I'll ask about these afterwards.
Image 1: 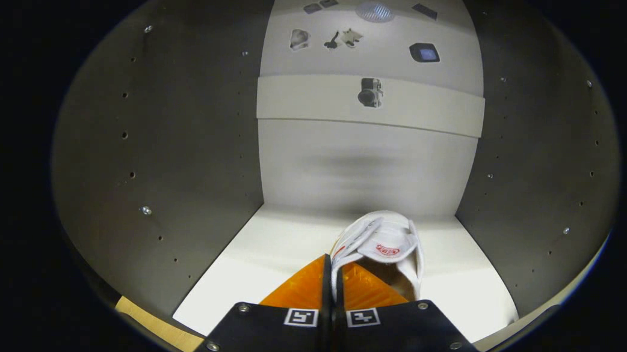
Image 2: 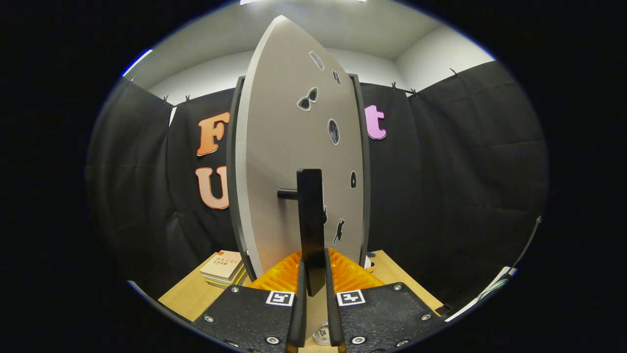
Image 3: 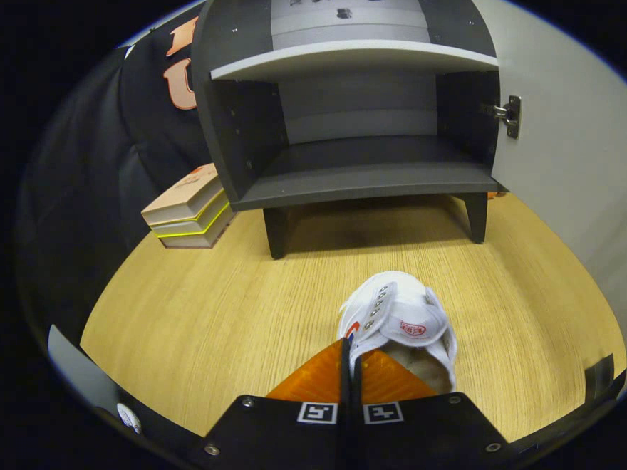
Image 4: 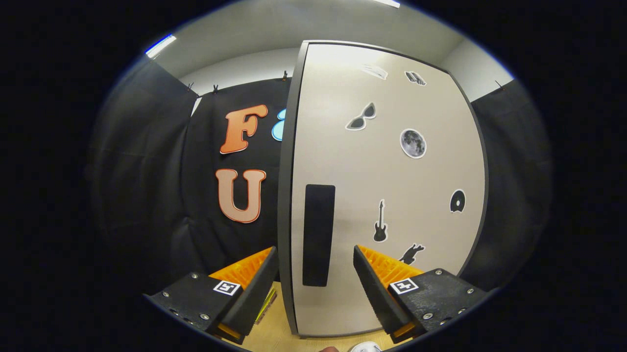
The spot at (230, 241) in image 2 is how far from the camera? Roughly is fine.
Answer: About 28 inches.
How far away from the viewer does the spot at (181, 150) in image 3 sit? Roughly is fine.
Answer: About 29 inches.
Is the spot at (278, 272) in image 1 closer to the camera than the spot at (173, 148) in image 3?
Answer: Yes.
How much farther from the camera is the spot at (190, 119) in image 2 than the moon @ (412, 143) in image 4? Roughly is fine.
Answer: 18 inches.
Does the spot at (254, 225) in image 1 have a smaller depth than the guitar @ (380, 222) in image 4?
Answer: No.
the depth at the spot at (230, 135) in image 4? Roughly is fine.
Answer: About 25 inches.
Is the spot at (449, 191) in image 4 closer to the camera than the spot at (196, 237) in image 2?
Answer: Yes.
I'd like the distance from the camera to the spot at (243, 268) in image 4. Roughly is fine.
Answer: About 4 inches.
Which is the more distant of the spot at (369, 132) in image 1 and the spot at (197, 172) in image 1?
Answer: The spot at (369, 132) in image 1.
